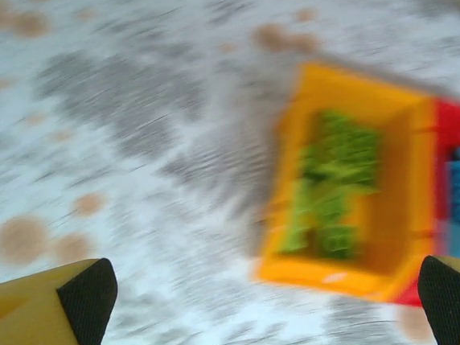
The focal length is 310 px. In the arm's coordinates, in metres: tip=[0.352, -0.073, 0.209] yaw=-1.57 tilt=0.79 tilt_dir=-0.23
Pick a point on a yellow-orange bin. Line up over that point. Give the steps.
Yellow-orange bin: at (394, 218)
Where the gripper would land: (214, 263)
Offset right in the image ≈ 0.154 m
Offset up in the image ≈ 0.036 m
Image right, in the arm's axes = (cos(yaw), sin(yaw)) = (cos(-1.57), sin(-1.57)) = (0.001, -1.000)
Image up, in the arm's axes = (-sin(yaw), cos(yaw)) = (1.000, 0.001)
Move = offset right · image right + offset up · image up = 0.154 · (0.001, -1.000) + 0.036 · (1.000, 0.001) = (0.036, -0.154) m
Goal = tip + move = (0.352, -0.073) + (0.036, -0.154) = (0.388, -0.227) m
Distance to move = √(0.036² + (-0.154)²) = 0.158 m
Lined up already (within 0.02 m)? 0.158 ≥ 0.02, so no
